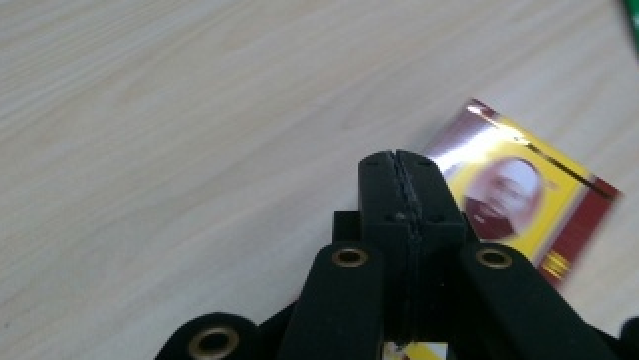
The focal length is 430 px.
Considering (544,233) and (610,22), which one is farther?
(610,22)

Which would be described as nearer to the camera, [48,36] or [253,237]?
[253,237]

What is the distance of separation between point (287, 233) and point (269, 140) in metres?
0.04

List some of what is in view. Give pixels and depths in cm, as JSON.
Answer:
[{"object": "small red-and-yellow packet", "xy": [522, 199], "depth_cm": 13.5}]

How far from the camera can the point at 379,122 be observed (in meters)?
0.18

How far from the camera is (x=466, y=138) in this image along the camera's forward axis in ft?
0.48

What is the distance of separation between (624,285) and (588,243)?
0.03 metres

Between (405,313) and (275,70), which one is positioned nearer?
(405,313)

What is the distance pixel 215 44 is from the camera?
0.677 ft

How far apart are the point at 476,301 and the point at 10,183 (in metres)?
0.20

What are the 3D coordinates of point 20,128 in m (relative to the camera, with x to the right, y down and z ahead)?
(-0.130, -0.023, 0.198)

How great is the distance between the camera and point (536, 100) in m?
0.18

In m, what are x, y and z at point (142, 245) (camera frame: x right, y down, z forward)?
(-0.066, 0.025, 0.170)

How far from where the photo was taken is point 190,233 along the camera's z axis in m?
0.17

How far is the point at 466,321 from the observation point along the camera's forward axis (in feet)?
0.23

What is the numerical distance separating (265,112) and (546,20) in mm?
138

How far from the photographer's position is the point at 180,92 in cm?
19.7

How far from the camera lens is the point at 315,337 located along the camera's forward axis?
0.181 ft
